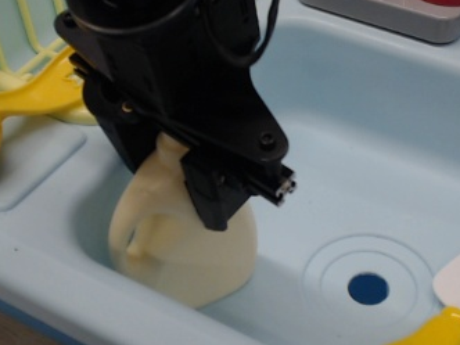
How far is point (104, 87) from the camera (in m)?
0.298
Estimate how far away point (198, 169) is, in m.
0.276
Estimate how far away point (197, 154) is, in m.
0.278
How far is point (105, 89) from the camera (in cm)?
29.7
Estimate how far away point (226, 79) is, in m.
0.276
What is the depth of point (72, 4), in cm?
23.7
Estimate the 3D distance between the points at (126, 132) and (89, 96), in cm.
2.1
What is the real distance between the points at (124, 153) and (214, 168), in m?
0.059
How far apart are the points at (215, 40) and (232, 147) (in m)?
0.035
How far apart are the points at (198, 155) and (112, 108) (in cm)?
4.2
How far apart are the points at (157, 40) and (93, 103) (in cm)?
6.5
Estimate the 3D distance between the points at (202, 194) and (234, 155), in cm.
2.0
